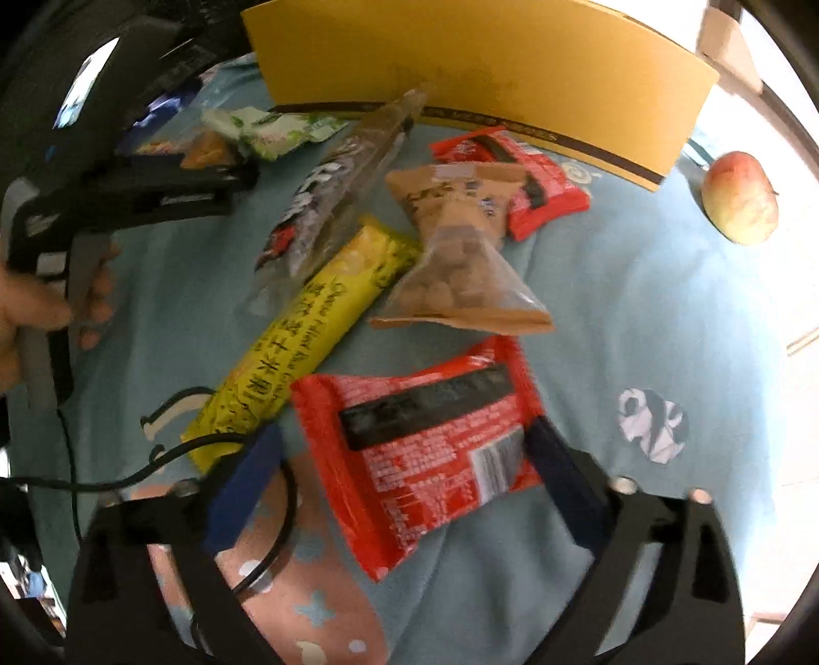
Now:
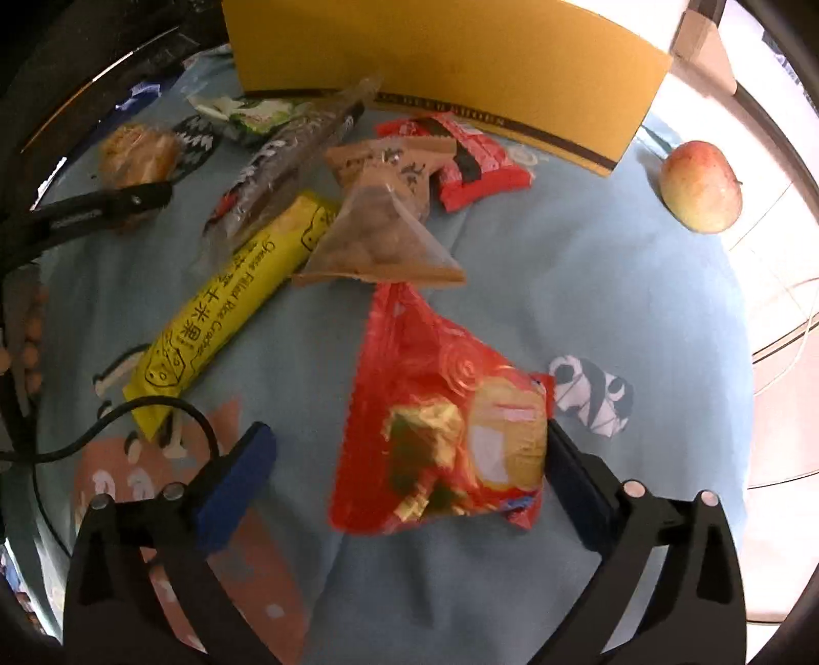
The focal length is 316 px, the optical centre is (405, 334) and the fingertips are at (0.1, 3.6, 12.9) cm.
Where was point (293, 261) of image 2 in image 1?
[365, 302]
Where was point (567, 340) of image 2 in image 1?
[635, 374]
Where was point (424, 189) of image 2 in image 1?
[500, 221]
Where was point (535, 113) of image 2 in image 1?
[587, 128]
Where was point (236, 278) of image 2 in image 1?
[305, 326]
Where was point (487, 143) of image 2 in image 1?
[548, 165]
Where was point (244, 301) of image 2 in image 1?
[316, 350]
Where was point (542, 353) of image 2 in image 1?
[614, 388]
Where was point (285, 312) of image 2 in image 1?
[360, 360]
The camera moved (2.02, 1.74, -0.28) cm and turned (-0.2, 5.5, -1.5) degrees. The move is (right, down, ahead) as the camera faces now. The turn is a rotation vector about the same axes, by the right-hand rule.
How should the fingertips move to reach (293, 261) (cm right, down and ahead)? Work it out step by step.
Same point in image 1: (365, 302)
Lens distortion: too large to triangulate
Depth by eye ≈ 12.6 cm
Right of the camera ≈ -4.8 cm
Down from the camera ≈ -3.1 cm
From the fingertips = (right, down, depth) − fingertips = (-4.8, -3.1, 12.6) − (0.1, 3.6, 12.9) = (-4.9, -6.7, -0.3) cm
Between the fingers? no
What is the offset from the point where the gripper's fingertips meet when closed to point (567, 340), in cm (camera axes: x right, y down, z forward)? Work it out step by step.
Same point in image 1: (635, 374)
Lens distortion: too large to triangulate
Depth by eye ≈ 12.8 cm
Right of the camera ≈ 7.2 cm
Down from the camera ≈ 0.2 cm
From the fingertips = (right, down, depth) − fingertips = (7.2, 0.2, 12.8) − (0.1, 3.6, 12.9) = (7.1, -3.4, -0.1) cm
Between the fingers? no
